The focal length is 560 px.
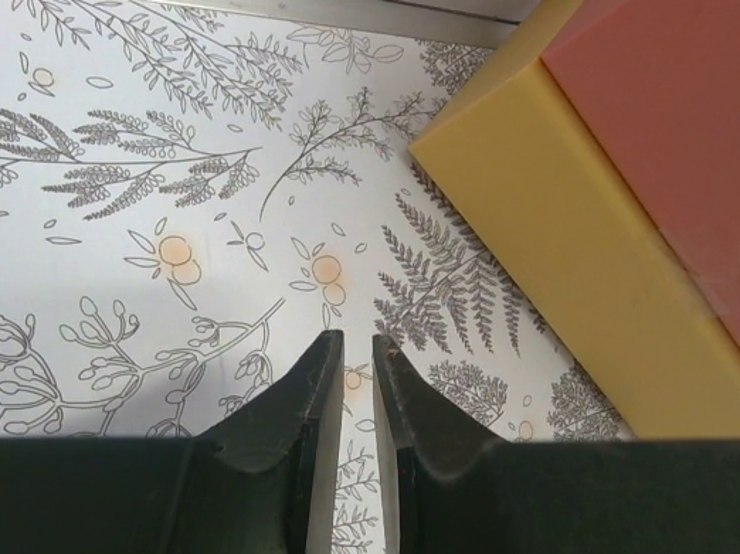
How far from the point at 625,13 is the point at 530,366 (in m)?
0.158

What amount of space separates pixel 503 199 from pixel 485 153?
0.078 feet

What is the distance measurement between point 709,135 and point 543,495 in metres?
0.185

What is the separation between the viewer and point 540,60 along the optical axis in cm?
19.1

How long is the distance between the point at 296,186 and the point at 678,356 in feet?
0.563

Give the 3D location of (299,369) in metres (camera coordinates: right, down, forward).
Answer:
(-0.014, 0.019, 0.113)

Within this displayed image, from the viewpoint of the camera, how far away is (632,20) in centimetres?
16.7

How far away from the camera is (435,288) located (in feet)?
0.805

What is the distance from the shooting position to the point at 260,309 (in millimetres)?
196

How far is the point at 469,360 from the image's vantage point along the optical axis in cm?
24.7

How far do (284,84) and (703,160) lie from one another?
156 millimetres

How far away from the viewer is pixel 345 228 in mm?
225

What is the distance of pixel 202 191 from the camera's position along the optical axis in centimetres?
19.4

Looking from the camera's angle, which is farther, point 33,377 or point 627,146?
point 627,146

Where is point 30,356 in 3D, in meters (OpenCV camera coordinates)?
(-0.095, 0.022, 0.154)

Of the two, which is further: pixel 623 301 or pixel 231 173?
pixel 623 301

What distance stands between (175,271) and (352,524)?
10.8 centimetres

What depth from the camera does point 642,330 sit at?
237 millimetres

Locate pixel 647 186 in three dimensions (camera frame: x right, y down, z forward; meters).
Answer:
(0.099, -0.033, 0.200)

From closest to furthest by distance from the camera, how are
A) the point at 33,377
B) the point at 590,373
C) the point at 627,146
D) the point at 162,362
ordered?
the point at 33,377, the point at 162,362, the point at 627,146, the point at 590,373

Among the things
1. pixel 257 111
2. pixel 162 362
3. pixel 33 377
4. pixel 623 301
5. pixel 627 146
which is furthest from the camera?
pixel 623 301

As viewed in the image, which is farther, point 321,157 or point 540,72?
point 321,157

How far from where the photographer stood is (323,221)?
0.220 m
